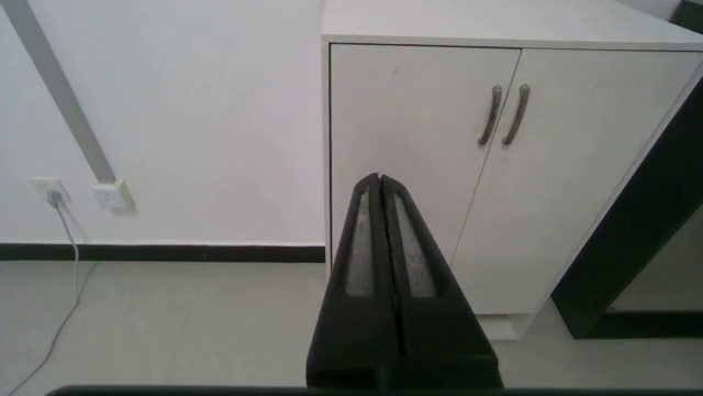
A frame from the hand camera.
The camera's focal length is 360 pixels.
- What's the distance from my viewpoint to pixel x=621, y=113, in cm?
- 52.0 cm.
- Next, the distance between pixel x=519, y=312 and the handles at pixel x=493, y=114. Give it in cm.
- 57.6 cm.
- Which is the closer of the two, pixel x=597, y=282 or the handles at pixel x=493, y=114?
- The handles at pixel x=493, y=114.
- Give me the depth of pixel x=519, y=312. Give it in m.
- 0.871 m.
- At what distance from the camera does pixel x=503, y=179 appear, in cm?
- 59.1 cm.
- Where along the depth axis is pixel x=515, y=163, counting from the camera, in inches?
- 22.5 in.
